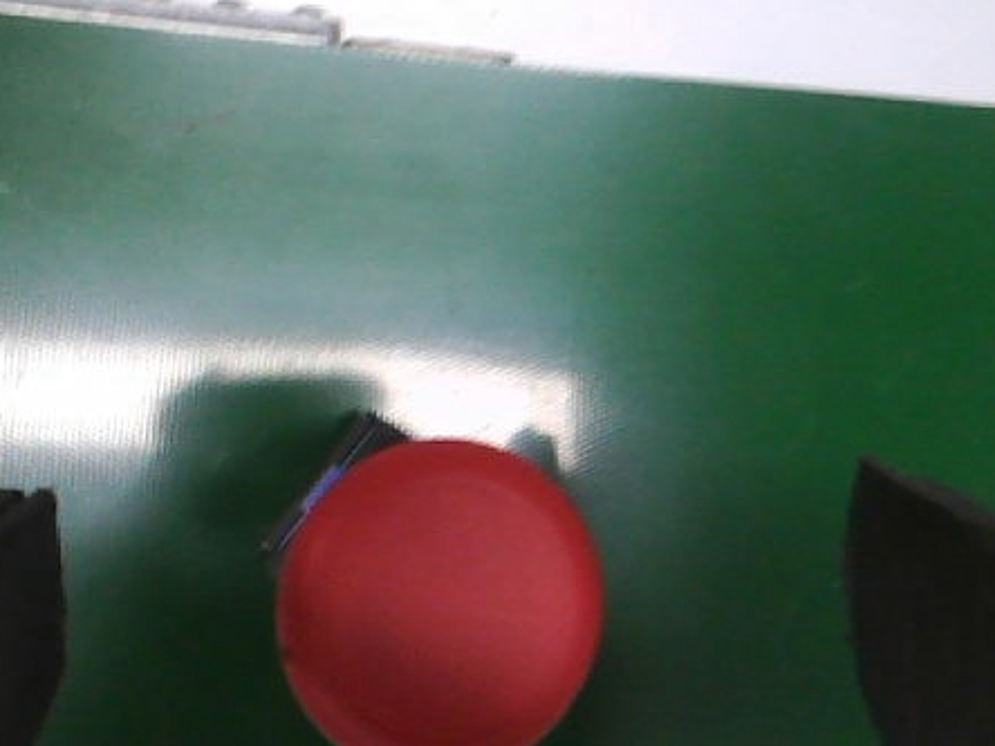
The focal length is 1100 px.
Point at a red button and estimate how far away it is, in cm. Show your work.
Location: (442, 579)
Edge pixels: (276, 610), (603, 610)
Span in pixels = 603 - 276 = 327 px
Real span ≈ 3.9 cm
Depth = focal length * real span / span in pixels = 1100 * 3.9 / 327 = 13.1 cm
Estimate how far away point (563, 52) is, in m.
0.28
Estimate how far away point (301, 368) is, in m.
0.20
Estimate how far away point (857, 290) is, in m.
0.21
